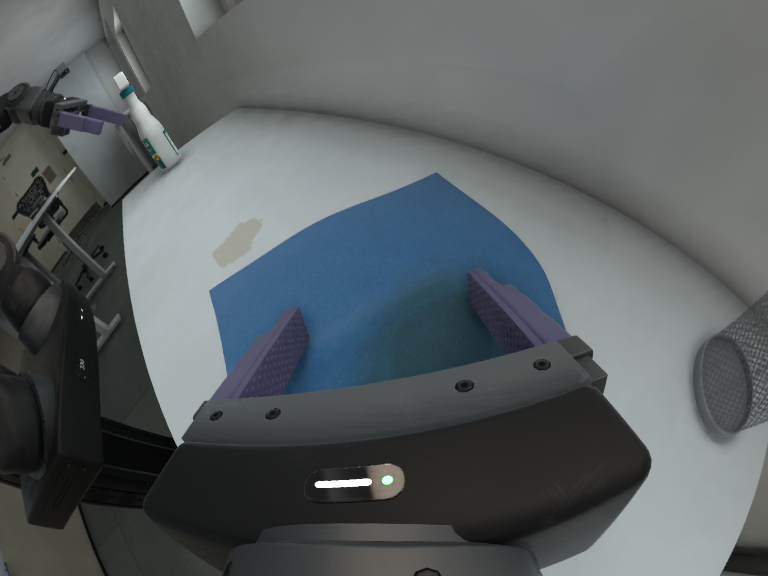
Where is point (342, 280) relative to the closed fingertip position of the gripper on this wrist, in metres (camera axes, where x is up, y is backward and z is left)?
(0.017, -0.030, 0.032)

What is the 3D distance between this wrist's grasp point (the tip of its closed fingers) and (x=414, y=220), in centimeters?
8.9

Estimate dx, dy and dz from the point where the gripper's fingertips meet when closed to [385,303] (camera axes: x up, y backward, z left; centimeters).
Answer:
(0.1, -1.0, 0.0)

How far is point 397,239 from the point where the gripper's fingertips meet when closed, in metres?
0.07

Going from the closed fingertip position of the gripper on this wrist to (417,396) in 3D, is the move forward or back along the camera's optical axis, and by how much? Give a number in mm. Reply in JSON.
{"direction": "back", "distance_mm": 120}

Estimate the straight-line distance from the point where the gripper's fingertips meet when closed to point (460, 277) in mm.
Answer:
58

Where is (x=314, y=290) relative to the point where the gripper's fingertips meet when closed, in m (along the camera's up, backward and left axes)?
(0.010, -0.030, 0.053)

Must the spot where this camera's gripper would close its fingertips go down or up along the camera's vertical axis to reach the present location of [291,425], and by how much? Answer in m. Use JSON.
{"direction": "down", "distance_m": 0.022}

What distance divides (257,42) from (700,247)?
69.9 cm

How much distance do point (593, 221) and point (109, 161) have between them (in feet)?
18.15

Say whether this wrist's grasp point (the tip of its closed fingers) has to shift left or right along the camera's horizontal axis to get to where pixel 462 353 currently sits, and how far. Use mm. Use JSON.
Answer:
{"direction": "right", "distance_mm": 47}

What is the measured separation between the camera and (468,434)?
0.163ft

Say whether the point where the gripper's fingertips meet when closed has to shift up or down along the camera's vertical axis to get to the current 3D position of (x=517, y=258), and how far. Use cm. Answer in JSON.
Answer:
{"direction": "up", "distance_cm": 3.4}

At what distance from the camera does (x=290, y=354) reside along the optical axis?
155 mm

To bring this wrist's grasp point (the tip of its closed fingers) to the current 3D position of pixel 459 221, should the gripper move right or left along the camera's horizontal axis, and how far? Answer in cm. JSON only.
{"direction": "right", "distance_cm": 6.1}

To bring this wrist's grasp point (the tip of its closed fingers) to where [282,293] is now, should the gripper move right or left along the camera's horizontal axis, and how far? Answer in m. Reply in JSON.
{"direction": "left", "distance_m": 0.081}

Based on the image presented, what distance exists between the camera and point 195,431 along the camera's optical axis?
0.210 feet

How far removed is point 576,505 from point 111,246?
13.282 ft

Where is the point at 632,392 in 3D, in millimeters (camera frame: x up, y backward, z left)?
(-67, -128, -158)

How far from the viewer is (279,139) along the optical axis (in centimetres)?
39.9
